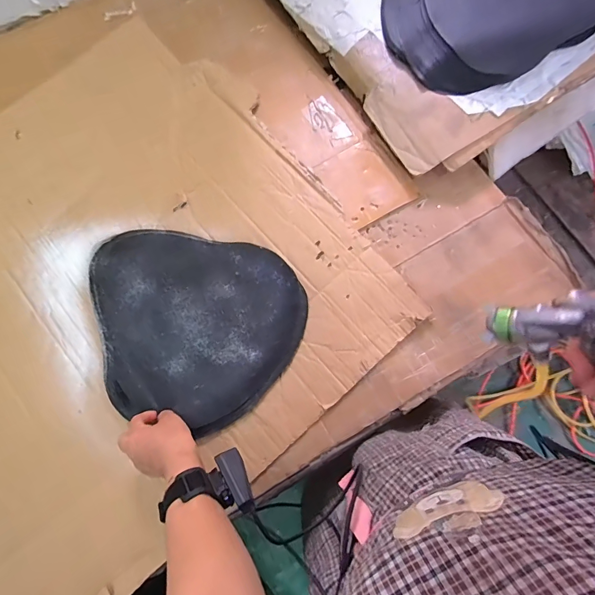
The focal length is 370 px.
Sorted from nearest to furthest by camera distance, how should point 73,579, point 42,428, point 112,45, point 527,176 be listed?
point 73,579 < point 42,428 < point 112,45 < point 527,176

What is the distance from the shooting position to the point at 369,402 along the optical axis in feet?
2.008

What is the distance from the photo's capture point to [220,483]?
0.444 m

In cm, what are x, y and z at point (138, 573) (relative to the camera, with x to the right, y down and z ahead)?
(-22.7, 39.6, 53.5)

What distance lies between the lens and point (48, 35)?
2.930 ft

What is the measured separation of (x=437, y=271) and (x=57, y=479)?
701 millimetres

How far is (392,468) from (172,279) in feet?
1.488

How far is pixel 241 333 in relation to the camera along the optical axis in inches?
24.62

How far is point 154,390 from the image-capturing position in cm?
59.3

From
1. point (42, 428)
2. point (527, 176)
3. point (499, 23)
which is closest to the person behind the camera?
point (42, 428)

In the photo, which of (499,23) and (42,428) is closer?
(42,428)

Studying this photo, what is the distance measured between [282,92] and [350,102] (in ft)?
0.487

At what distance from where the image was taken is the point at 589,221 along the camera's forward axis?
1340 millimetres

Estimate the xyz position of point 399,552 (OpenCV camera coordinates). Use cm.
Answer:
(6.7, 16.8, 24.6)

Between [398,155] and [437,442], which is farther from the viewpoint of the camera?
[398,155]

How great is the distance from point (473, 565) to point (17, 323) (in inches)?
29.35

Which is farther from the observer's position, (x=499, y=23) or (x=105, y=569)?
(x=499, y=23)

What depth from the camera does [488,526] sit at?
24.1 cm

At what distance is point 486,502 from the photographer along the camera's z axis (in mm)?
269

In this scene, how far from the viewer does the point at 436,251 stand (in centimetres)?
67.3

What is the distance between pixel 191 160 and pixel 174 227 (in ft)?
0.426

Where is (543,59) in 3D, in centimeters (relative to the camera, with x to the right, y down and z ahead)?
(43.8, -42.4, 66.7)

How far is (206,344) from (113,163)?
1.179 feet
